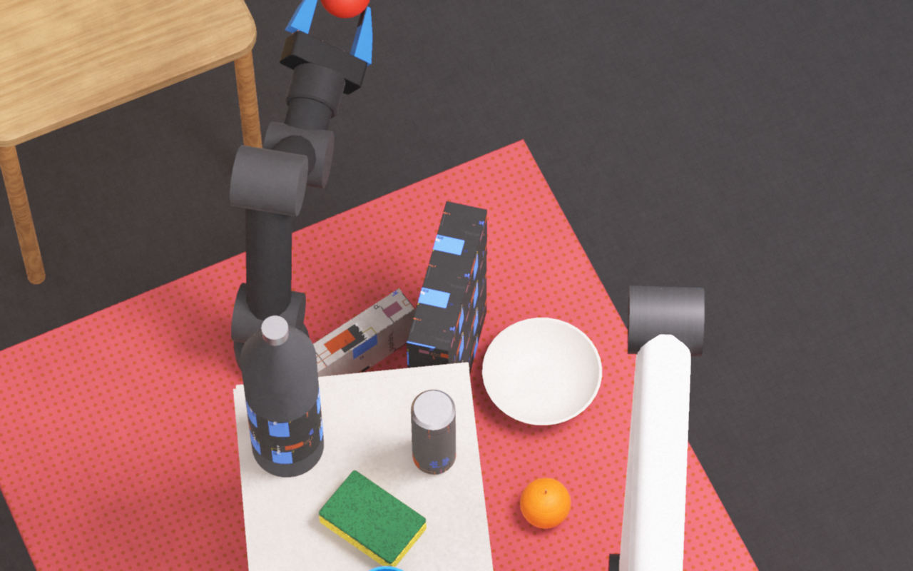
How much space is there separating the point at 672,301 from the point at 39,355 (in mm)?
1139

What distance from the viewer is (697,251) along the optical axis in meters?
5.484

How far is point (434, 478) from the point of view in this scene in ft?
13.676

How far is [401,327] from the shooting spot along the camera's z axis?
453.2 cm

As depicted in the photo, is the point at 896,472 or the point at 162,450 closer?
the point at 162,450

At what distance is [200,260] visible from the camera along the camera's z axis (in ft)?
17.982

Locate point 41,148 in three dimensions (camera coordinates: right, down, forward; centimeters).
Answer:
(-66.8, -22.0, 557.8)

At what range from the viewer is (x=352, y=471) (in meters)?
4.142

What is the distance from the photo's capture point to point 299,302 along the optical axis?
175.38 inches

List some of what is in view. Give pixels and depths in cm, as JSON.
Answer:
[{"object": "can", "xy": [434, 432], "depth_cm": 406.0}]

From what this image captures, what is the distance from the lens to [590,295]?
4615 mm

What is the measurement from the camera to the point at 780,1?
570.1 centimetres

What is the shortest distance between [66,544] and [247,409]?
50.2cm

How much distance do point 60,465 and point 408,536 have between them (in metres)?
0.612

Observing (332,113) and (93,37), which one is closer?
(332,113)

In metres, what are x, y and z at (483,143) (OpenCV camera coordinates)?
(0.043, -0.228, 5.578)

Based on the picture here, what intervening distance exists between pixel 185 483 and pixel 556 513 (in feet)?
1.597

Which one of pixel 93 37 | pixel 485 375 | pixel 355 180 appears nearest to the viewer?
pixel 485 375
